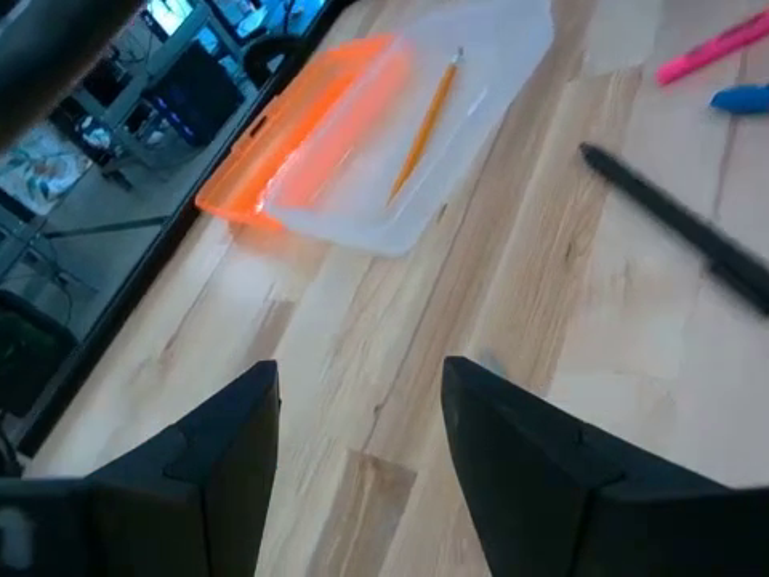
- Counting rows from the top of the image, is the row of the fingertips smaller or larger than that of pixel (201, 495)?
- smaller
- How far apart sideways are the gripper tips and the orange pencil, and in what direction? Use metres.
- 0.085 m to the right
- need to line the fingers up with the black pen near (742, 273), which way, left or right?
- right
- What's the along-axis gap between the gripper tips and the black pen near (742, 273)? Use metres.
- 0.085 m
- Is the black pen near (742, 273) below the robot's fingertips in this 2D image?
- no
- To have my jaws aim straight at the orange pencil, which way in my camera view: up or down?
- up
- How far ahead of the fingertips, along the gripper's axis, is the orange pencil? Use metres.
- 0.328 m
